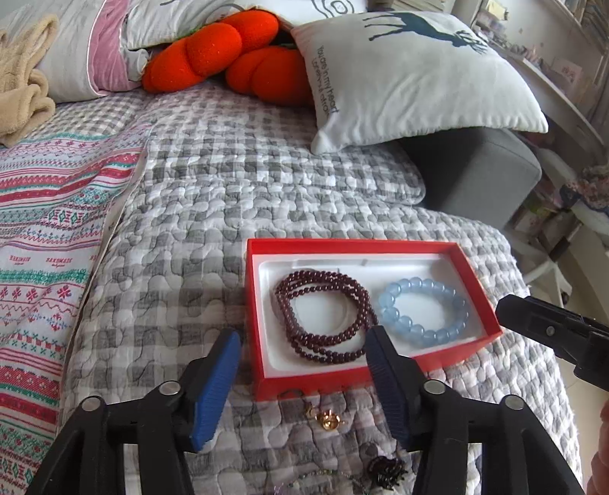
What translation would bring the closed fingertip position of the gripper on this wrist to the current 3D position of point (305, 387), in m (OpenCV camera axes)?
(0.000, 0.040, 0.016)

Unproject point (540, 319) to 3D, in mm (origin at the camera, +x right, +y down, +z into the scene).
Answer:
(125, 34, 107)

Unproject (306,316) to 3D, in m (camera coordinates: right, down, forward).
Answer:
(0.001, 0.039, 0.177)

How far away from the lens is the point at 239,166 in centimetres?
35.3

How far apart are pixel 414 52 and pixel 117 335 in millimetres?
504

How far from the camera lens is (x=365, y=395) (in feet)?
0.597

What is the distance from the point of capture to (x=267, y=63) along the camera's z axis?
46.9 centimetres

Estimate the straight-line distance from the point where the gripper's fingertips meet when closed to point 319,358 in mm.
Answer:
35

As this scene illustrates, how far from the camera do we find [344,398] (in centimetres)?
18.0

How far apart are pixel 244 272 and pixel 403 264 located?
0.131 metres

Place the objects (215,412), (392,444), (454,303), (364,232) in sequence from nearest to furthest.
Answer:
(215,412) < (392,444) < (454,303) < (364,232)

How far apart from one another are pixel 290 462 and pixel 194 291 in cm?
14.4

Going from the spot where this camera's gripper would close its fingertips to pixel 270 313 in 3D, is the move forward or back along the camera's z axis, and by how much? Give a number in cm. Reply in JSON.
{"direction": "forward", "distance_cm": 3.5}

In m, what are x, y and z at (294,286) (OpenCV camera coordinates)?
(-0.007, 0.021, 0.186)

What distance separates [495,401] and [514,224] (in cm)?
129.1

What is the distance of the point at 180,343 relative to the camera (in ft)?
0.584

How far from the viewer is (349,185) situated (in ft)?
1.255

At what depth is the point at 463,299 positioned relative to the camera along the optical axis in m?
0.200

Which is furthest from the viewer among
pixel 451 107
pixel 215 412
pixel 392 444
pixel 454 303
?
pixel 451 107

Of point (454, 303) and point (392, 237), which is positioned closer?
point (454, 303)

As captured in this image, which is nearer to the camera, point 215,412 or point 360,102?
point 215,412

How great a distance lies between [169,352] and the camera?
171 millimetres

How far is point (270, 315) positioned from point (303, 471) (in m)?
0.105

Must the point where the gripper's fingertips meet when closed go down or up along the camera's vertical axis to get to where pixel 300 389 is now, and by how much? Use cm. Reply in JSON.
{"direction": "down", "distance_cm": 4.3}

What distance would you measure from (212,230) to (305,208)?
10.3 centimetres

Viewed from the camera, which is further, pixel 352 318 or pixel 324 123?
pixel 324 123

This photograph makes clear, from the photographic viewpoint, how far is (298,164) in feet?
1.247
